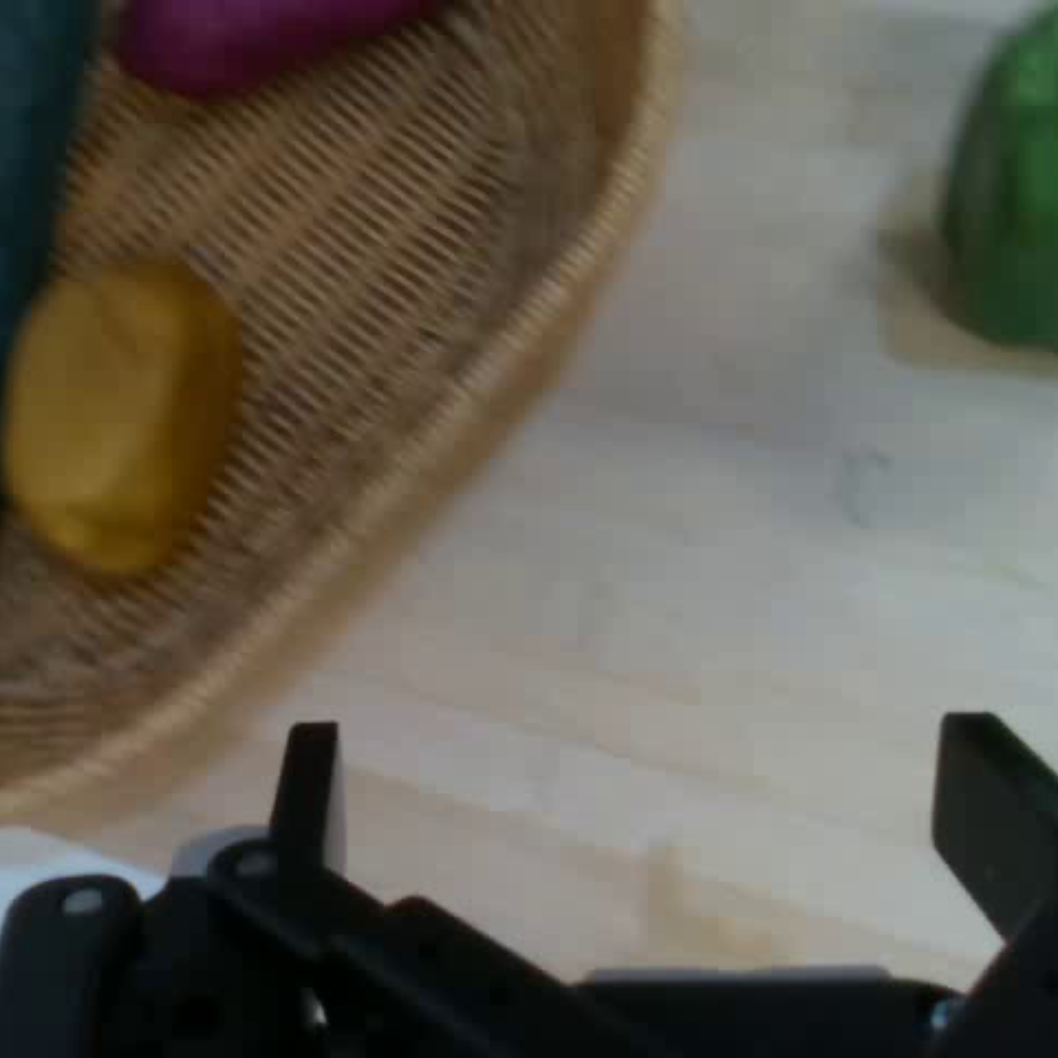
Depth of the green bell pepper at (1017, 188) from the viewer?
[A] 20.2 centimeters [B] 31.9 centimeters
[B]

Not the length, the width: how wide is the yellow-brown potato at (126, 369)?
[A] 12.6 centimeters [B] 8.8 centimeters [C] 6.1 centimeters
[C]

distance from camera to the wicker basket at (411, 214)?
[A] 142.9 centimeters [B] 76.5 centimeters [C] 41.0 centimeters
[C]

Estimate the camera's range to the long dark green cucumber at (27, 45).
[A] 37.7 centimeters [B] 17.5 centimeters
[A]

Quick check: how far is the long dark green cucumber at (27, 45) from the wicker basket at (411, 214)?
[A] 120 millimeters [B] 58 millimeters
[A]

